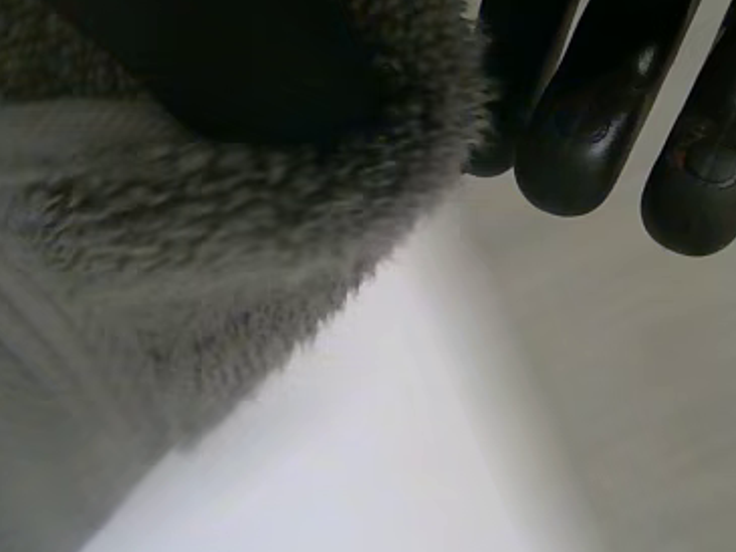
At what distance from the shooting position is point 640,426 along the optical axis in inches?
23.99

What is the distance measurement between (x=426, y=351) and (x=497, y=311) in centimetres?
11.7

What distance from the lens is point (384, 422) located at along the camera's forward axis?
17.51 inches

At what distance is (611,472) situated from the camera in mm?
627

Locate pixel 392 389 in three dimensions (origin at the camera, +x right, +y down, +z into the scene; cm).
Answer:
(1.5, 6.5, 46.3)

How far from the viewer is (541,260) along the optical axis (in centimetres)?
63.4

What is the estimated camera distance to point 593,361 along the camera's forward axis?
0.623m

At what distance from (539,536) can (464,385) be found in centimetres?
11.3

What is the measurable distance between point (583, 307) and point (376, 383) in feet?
0.784

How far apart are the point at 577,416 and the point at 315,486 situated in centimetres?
31.7

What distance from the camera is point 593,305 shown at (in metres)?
0.616

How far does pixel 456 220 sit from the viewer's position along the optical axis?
0.605m

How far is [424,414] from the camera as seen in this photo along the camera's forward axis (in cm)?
48.1

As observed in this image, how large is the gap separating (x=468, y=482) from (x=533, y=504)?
0.259ft

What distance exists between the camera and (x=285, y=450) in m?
0.374

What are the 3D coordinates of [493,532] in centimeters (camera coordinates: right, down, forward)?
(7.7, 15.7, 49.0)

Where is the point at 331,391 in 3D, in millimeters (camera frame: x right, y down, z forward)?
(-18, 59, 418)

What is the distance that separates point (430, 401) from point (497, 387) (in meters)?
0.089
